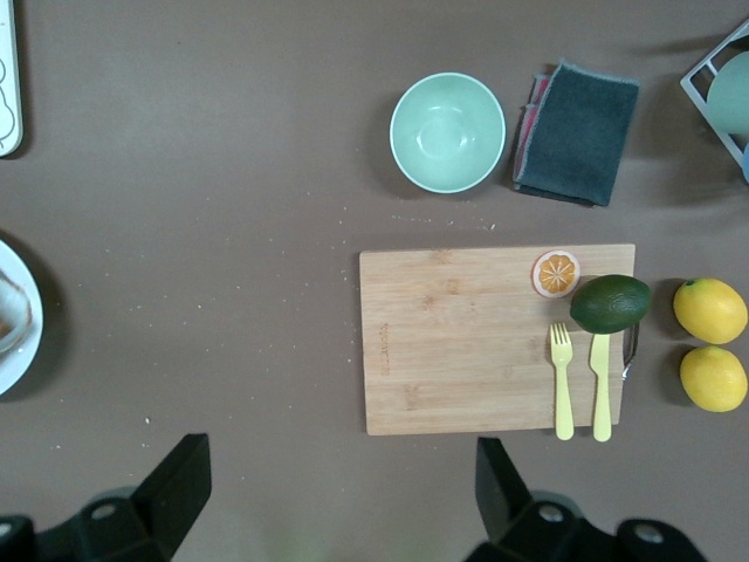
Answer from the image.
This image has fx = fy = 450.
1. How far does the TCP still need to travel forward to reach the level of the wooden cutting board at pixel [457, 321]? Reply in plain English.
The approach depth from the fingertips to the wooden cutting board at pixel [457, 321] is about 38.5 centimeters.
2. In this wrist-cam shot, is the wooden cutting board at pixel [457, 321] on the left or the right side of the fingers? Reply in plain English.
From the hand's current position, the wooden cutting board at pixel [457, 321] is to the right.
